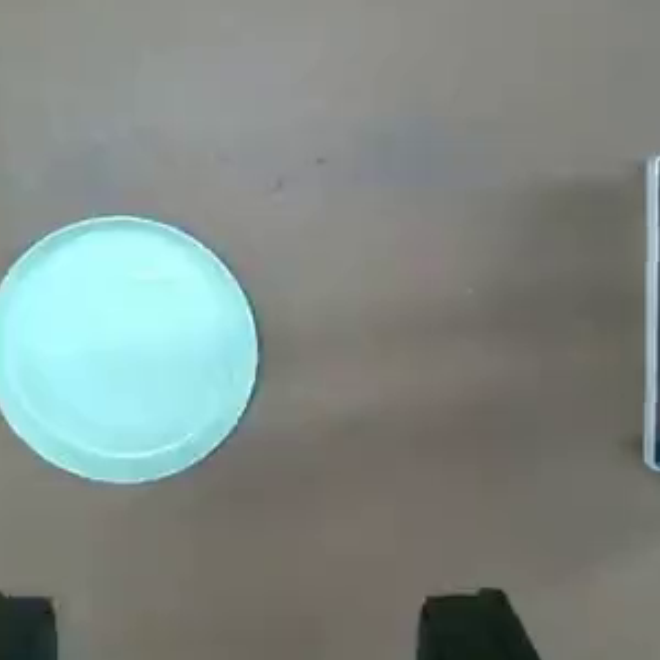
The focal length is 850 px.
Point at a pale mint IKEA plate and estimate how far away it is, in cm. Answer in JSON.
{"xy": [122, 326], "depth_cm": 59.2}
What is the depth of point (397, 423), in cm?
61.6
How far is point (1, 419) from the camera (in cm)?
60.1
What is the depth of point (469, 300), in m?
0.604
